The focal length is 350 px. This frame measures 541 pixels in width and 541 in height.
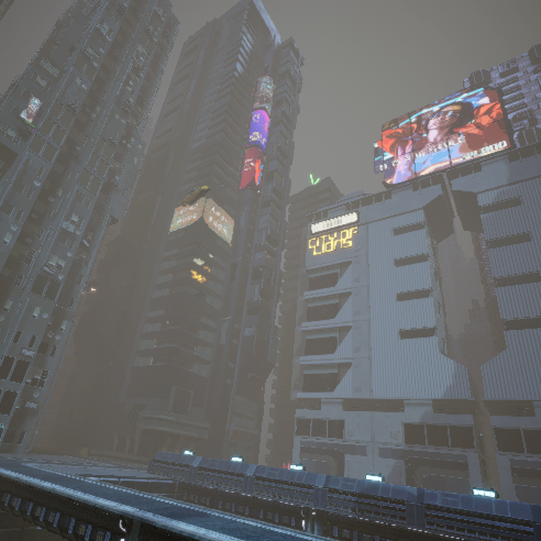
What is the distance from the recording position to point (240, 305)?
6287 cm

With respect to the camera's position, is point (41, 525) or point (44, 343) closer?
point (41, 525)

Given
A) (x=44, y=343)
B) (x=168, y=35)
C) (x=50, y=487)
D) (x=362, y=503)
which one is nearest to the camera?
(x=50, y=487)

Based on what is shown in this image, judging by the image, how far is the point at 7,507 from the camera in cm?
1762

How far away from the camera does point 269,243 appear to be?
7038 cm

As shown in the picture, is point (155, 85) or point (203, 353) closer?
point (203, 353)

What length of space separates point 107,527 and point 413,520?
54.8 ft

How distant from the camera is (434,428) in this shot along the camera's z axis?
4390 centimetres

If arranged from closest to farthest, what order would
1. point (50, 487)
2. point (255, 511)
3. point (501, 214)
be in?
point (50, 487) → point (255, 511) → point (501, 214)

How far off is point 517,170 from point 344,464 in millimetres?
48604

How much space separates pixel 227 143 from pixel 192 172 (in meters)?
9.36

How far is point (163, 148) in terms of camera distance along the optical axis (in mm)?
79227

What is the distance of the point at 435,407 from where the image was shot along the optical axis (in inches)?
1846

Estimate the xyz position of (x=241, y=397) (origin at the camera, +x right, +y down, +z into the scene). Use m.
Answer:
(-4.99, 21.20, 57.14)

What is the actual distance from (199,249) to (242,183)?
2254 cm

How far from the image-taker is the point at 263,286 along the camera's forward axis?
2527 inches

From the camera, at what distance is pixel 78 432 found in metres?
49.1

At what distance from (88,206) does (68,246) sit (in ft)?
20.7

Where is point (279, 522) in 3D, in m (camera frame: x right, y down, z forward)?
(0.62, 18.19, 24.36)

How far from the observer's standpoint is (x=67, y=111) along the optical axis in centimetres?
4378

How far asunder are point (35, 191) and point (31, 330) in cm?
1532

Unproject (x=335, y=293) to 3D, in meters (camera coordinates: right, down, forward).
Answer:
(11.00, 4.02, 60.82)

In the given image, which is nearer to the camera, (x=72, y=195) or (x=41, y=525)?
(x=41, y=525)
